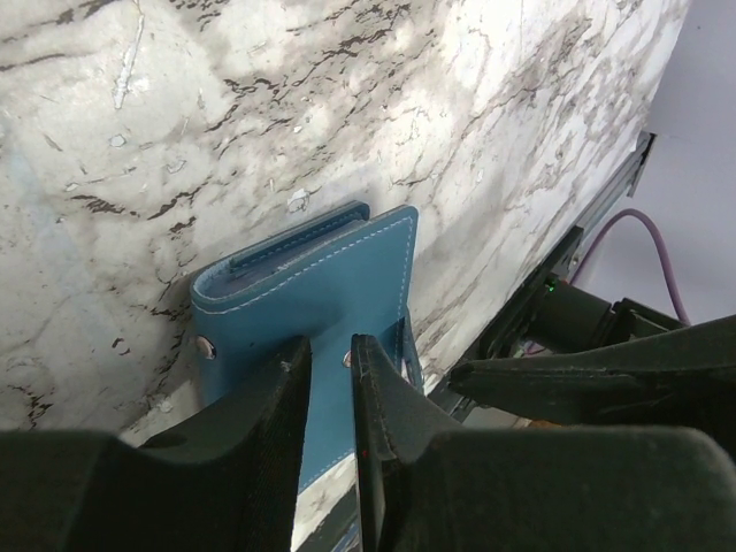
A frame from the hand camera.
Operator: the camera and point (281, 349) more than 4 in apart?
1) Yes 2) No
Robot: 1
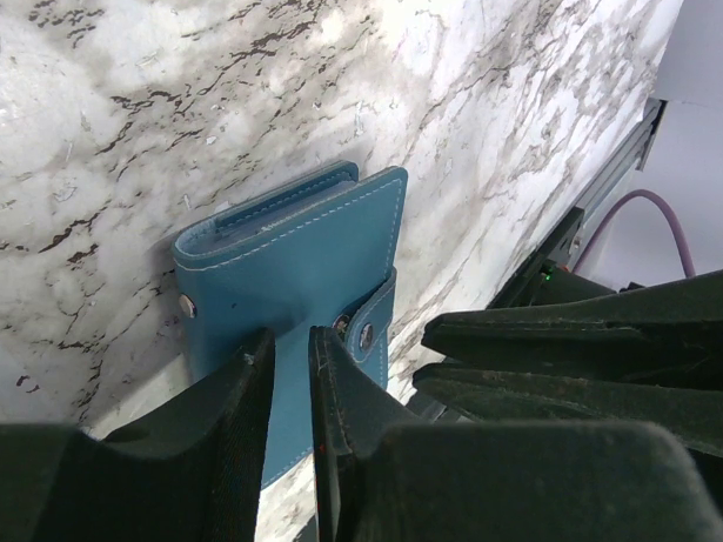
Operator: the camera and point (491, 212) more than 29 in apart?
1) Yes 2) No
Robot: 2
